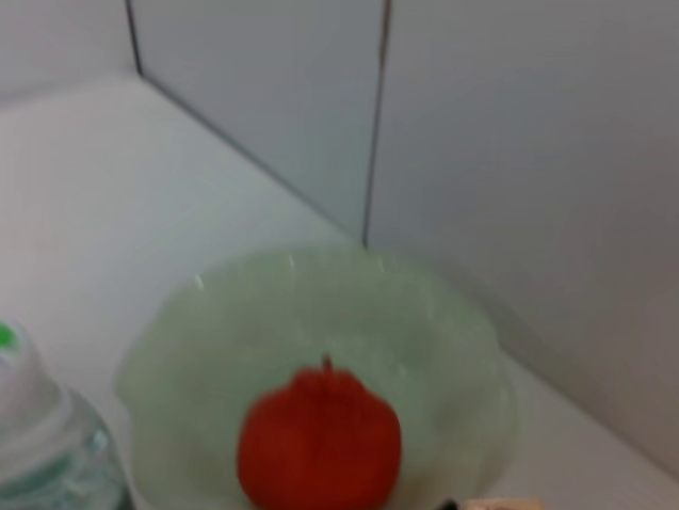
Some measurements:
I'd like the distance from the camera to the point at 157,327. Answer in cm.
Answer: Maybe 38.7 cm.
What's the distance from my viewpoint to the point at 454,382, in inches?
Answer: Somewhere near 16.6 in.
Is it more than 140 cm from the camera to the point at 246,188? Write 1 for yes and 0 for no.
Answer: 0
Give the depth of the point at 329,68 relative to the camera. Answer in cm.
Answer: Roughly 48.6 cm from the viewpoint.
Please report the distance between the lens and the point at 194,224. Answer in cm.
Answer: I'd say 55.5 cm.
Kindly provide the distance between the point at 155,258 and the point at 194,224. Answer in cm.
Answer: roughly 5.1 cm
